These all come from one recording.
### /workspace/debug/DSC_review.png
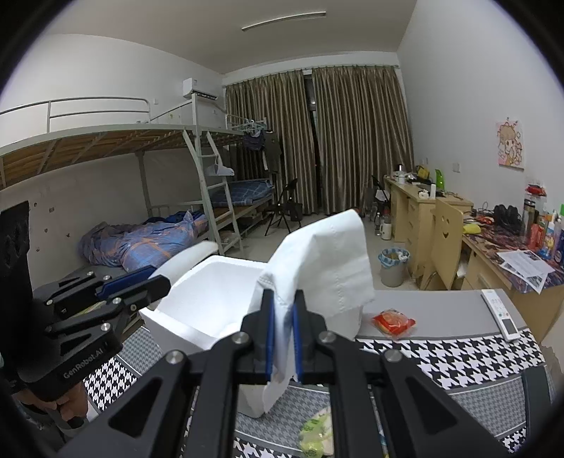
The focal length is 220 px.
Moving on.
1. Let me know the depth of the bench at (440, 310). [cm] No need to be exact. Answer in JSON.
{"answer_cm": 37}
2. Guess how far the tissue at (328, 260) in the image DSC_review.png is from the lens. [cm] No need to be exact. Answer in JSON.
{"answer_cm": 14}
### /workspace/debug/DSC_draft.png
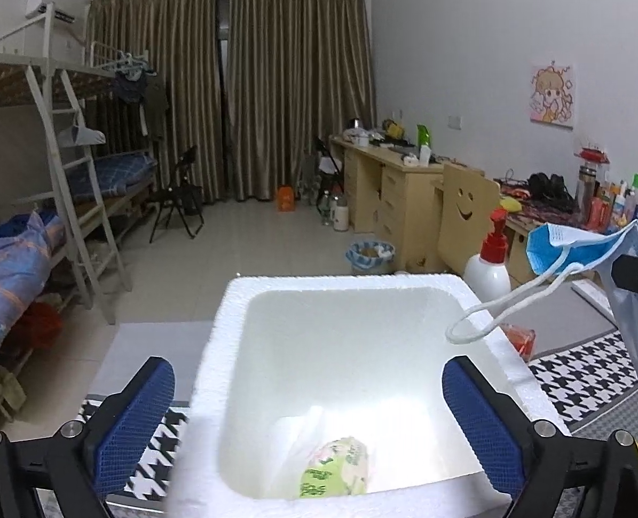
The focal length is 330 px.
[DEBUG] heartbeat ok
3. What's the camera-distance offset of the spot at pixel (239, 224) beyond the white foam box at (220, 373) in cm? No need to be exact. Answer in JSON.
{"answer_cm": 278}
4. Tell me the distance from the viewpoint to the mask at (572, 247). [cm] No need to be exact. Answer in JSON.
{"answer_cm": 12}
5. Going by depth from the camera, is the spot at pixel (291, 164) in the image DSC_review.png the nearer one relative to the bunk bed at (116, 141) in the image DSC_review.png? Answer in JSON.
{"answer": false}
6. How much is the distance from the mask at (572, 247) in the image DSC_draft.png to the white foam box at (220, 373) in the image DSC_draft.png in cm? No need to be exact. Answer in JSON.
{"answer_cm": 18}
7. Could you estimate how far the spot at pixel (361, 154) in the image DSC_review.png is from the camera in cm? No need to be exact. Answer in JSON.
{"answer_cm": 324}
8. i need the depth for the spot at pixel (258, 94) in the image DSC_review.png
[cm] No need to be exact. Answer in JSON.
{"answer_cm": 330}
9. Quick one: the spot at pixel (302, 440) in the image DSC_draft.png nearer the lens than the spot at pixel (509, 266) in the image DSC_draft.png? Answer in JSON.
{"answer": true}
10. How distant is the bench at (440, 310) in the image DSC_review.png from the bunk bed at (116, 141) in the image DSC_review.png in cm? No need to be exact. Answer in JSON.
{"answer_cm": 222}
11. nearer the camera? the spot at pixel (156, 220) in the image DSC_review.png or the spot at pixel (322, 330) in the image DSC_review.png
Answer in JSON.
{"answer": "spot at pixel (322, 330) in the image DSC_review.png"}
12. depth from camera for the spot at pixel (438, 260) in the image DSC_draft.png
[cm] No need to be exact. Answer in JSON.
{"answer_cm": 147}
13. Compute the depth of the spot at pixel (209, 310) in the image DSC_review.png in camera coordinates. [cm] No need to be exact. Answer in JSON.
{"answer_cm": 34}
